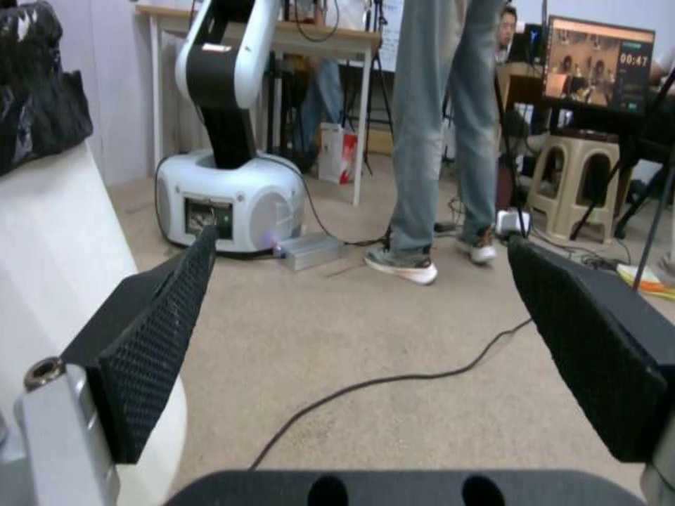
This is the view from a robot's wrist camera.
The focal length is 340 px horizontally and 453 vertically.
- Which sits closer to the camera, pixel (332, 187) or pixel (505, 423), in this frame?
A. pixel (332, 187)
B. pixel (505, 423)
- B
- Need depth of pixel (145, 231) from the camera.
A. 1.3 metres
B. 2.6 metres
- A
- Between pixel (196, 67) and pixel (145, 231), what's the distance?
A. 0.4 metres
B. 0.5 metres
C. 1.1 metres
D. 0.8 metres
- B
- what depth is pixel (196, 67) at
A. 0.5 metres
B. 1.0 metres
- B
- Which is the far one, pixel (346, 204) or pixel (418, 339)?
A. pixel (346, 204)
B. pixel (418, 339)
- A
